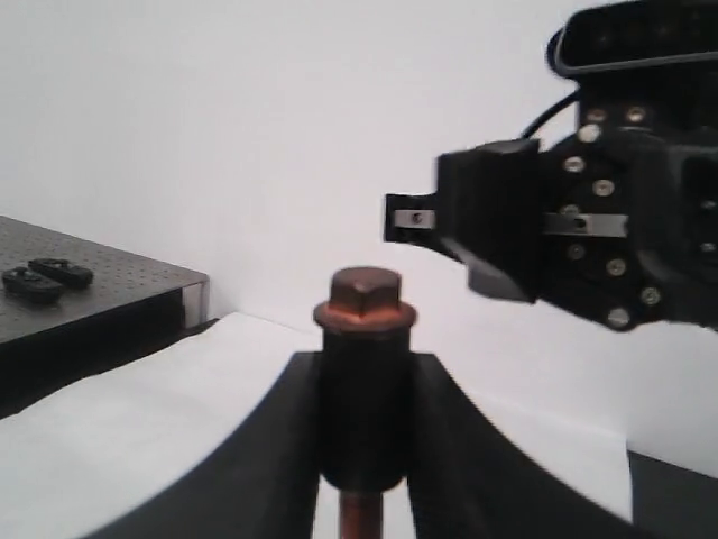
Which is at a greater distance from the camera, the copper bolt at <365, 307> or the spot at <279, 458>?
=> The copper bolt at <365, 307>.
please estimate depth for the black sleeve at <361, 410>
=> 10.1 centimetres.
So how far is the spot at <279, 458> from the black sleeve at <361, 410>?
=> 2.7 centimetres.
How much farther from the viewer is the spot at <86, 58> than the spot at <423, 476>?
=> 74.2 centimetres.
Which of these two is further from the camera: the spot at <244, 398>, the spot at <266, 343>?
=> The spot at <266, 343>.
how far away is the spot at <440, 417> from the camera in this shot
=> 8.8 centimetres.
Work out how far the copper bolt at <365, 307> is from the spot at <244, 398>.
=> 56.0 centimetres.
